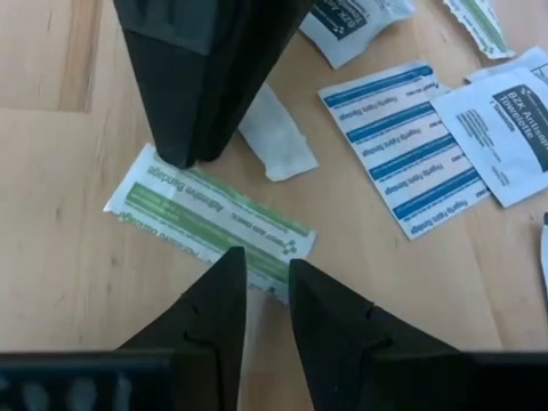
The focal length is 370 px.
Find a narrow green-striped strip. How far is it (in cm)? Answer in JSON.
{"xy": [204, 217], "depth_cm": 11.2}
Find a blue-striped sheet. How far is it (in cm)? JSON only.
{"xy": [400, 136], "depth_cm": 13.9}
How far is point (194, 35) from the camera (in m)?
0.080
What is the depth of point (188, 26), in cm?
8.0
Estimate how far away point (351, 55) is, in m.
0.149
